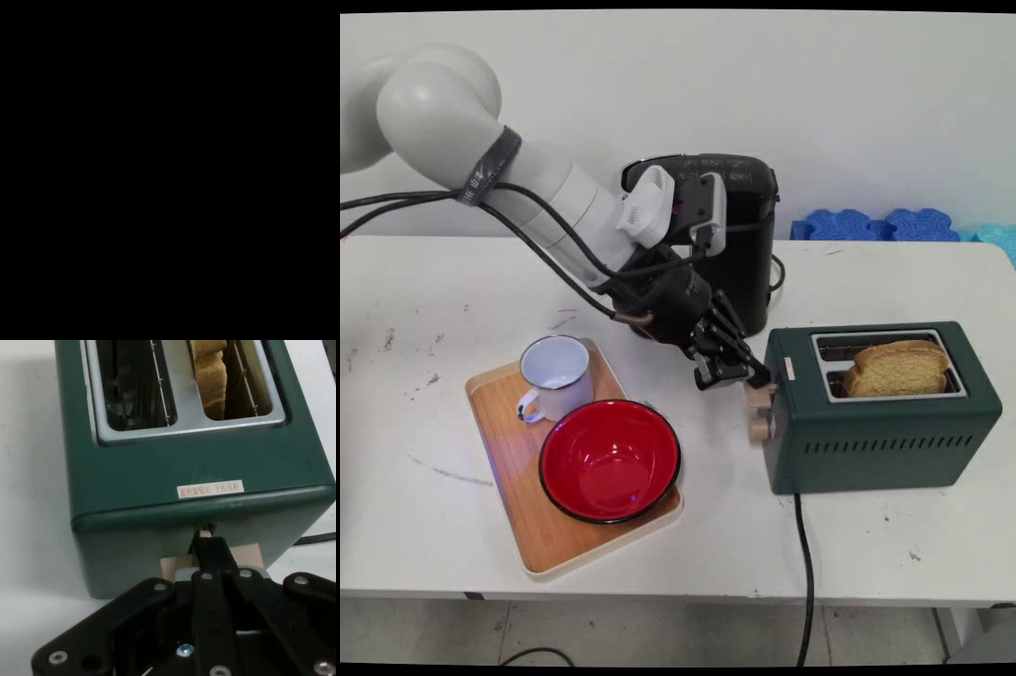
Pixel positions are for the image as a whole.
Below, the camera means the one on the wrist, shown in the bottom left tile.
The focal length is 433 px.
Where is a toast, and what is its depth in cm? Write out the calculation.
Pixel: (210, 376)
Endpoints: (196, 380), (226, 379)
Size in the image = √((226 - 196)² + (380 - 379)²) = 30 px
Real size ≈ 1.6 cm
Distance from the camera = focal length × real size / size in the image = 433 × 1.6 / 30 = 23.1 cm
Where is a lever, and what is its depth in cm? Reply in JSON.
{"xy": [205, 533], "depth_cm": 20.3}
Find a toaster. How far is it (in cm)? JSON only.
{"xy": [196, 476], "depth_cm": 19.8}
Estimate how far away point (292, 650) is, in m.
0.10
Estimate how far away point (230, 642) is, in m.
0.10
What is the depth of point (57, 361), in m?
0.23
